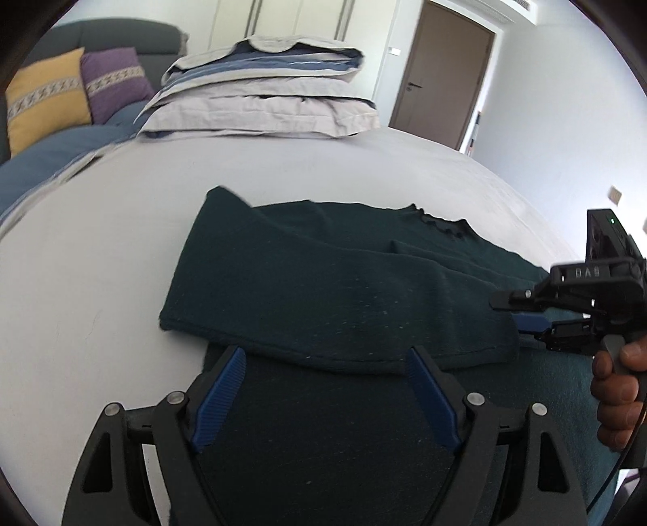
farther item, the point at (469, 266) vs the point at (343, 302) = the point at (469, 266)
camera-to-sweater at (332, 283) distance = 19.1cm
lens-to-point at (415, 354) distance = 10.9cm
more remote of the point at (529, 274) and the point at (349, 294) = the point at (529, 274)
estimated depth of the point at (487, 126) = 166.7cm
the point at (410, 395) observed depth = 14.3cm
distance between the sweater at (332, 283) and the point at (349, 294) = 1.6cm
